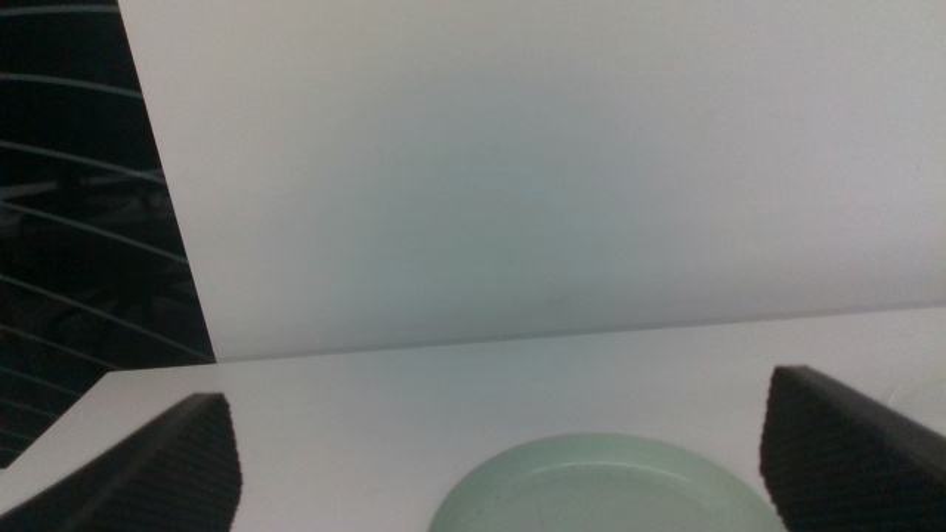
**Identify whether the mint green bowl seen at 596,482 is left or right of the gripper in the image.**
right

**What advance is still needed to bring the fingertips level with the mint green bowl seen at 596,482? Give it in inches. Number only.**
9.0

